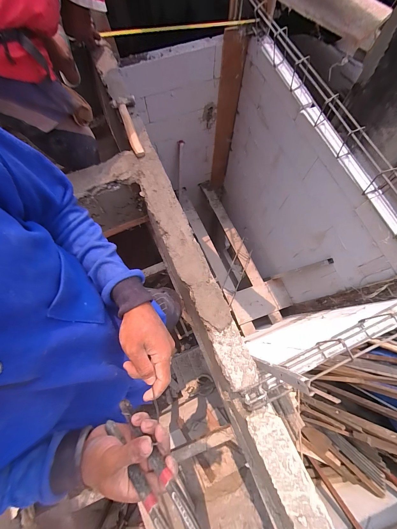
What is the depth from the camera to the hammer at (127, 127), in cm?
99.2
